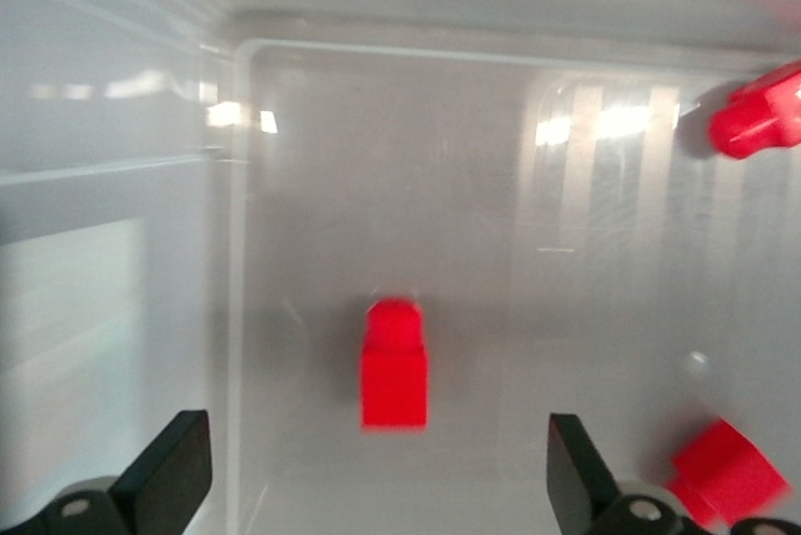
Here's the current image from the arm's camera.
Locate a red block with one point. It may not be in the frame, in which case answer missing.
x=396, y=365
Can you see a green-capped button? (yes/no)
no
